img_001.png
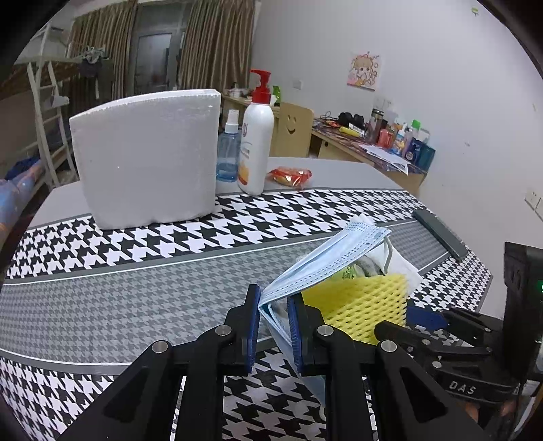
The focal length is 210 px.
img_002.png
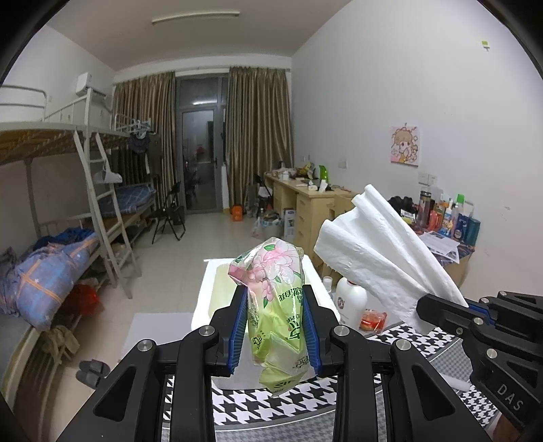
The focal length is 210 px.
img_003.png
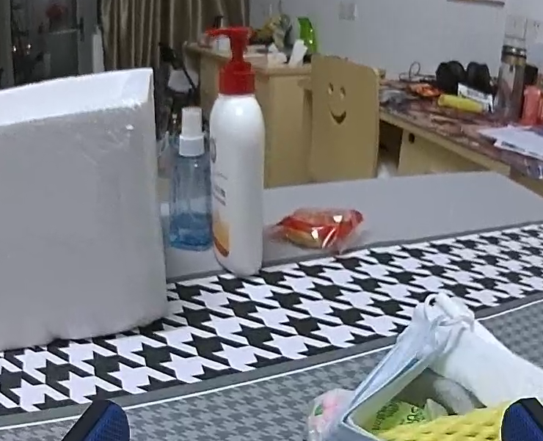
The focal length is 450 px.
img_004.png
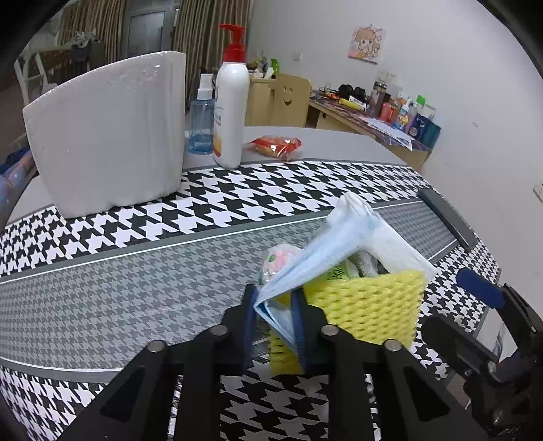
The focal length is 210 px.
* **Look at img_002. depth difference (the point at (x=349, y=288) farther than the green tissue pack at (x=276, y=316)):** 21.8 cm
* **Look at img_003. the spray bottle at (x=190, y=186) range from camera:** 39.6 cm
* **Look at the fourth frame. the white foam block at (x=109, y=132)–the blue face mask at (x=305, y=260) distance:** 19.9 cm
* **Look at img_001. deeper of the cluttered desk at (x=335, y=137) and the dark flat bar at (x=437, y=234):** the cluttered desk
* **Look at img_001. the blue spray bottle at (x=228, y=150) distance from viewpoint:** 32.7 cm
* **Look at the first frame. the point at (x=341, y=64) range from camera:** 122.8 cm
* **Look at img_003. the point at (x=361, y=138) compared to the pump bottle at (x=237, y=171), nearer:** the pump bottle at (x=237, y=171)
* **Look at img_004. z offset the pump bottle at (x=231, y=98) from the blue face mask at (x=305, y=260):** 8.4 cm
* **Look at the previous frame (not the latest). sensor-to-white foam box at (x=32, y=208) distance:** 24.4 cm
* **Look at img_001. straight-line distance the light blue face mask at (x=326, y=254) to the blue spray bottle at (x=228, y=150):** 27.8 cm
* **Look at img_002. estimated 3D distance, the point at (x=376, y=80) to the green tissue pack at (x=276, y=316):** 212.2 cm
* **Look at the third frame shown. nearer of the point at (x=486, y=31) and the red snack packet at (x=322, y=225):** the red snack packet at (x=322, y=225)
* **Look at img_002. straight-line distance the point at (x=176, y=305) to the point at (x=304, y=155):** 276.4 cm
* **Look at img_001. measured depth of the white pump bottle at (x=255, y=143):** 27.8 cm
